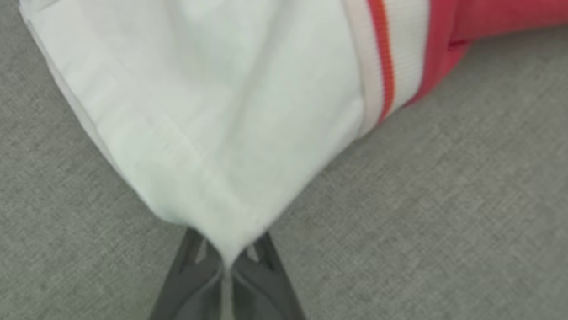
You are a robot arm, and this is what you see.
the surface at <414, 280> depth (from camera) - 5.1 inches
the surface at <561, 220> depth (from camera) - 5.5 inches
the surface at <1, 247> depth (from camera) - 4.5 inches
the surface at <141, 44> depth (from camera) - 5.0 inches
the surface at <528, 85> depth (from camera) - 5.8 inches
the surface at <107, 319> depth (from camera) - 4.5 inches
